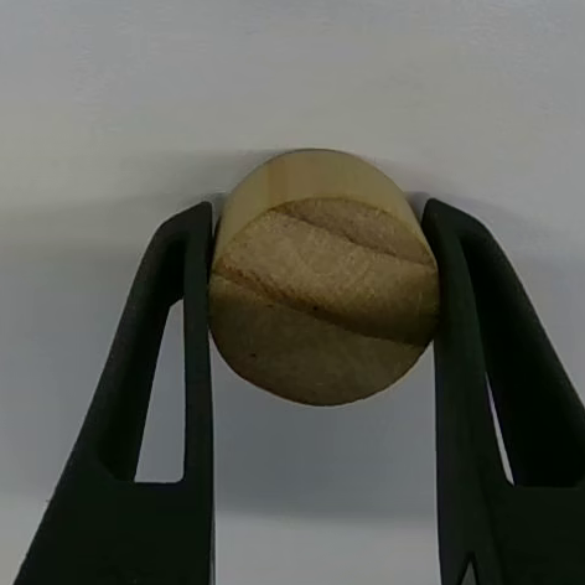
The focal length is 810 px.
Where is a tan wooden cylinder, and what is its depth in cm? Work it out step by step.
Pixel: (326, 277)
Opposite edges: (211, 277), (436, 277)
Apparent size = 436 - 211 = 225 px
Physical size ≈ 3.1 cm
Distance from the camera = focal length · physical size / apparent size = 810 · 3.1 / 225 = 11.2 cm
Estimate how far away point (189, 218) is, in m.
0.129
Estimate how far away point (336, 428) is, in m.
0.152
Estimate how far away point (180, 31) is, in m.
0.128
